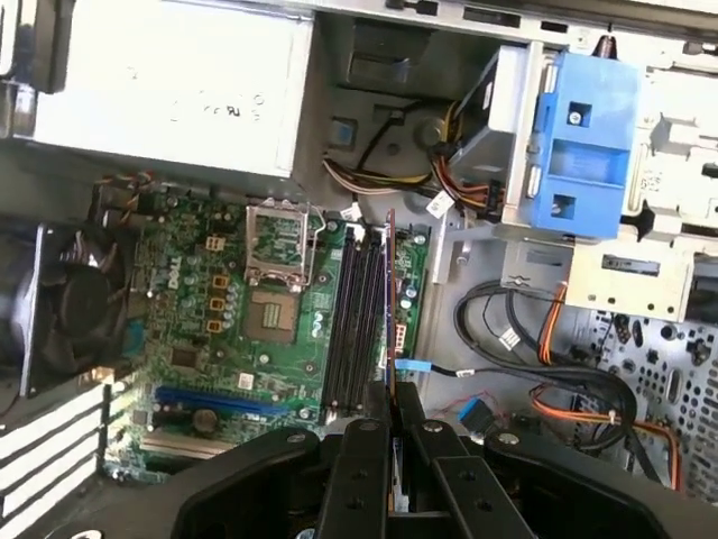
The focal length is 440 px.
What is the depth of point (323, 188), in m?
0.364
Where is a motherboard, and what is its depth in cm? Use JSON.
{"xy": [236, 350], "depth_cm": 36.5}
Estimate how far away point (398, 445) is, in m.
0.133
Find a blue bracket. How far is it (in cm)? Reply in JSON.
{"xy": [585, 126], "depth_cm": 20.5}
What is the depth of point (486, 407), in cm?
33.0
